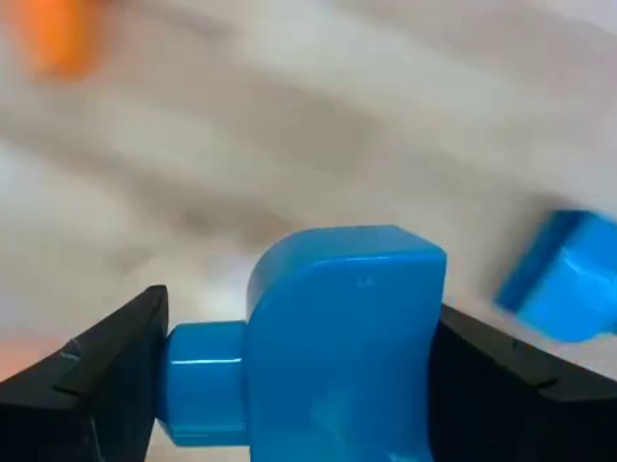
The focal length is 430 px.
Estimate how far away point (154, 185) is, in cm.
25.2
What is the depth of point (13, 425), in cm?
4.3
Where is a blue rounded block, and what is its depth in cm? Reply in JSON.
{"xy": [295, 383], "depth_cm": 8.4}
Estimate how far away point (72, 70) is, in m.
0.250
